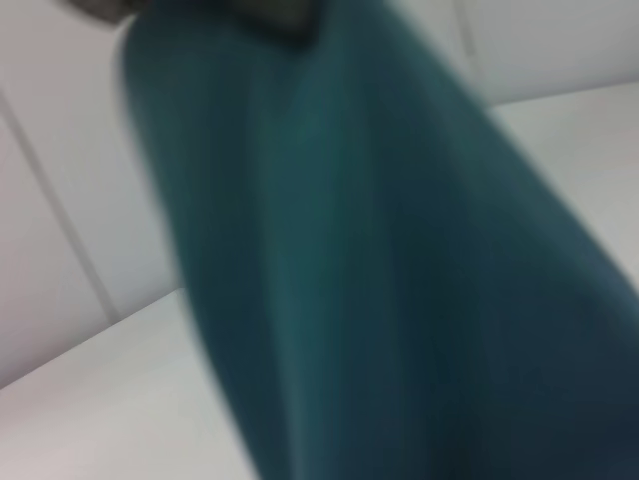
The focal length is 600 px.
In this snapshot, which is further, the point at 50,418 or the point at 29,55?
the point at 29,55

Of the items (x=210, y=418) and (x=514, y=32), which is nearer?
(x=210, y=418)

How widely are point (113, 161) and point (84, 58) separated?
11.1 centimetres

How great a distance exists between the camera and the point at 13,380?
24.12 inches

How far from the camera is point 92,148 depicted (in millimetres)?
657

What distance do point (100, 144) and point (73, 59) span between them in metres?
0.090

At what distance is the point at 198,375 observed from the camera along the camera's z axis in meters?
0.482

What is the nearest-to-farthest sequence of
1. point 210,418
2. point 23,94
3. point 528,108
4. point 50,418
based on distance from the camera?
point 210,418 < point 50,418 < point 23,94 < point 528,108

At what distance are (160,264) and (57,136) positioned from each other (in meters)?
0.180

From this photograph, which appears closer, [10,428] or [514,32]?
[10,428]

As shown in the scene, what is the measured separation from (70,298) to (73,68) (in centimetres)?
24.2

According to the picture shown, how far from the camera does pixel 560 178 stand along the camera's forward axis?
637 mm

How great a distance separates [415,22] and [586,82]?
0.294 metres

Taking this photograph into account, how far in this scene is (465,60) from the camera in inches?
43.53

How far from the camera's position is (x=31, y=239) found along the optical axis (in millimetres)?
619

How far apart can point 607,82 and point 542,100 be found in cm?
10.5

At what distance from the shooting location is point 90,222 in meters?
0.659

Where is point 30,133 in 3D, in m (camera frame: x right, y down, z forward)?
(-0.297, -0.109, 0.614)

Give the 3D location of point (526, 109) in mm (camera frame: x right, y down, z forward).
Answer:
(330, -217, 1000)

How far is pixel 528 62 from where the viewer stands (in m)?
1.038

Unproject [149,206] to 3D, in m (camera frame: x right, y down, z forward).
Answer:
(-0.204, -0.041, 0.703)

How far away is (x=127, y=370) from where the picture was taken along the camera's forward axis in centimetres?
53.5

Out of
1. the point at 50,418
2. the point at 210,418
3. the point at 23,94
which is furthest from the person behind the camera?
the point at 23,94
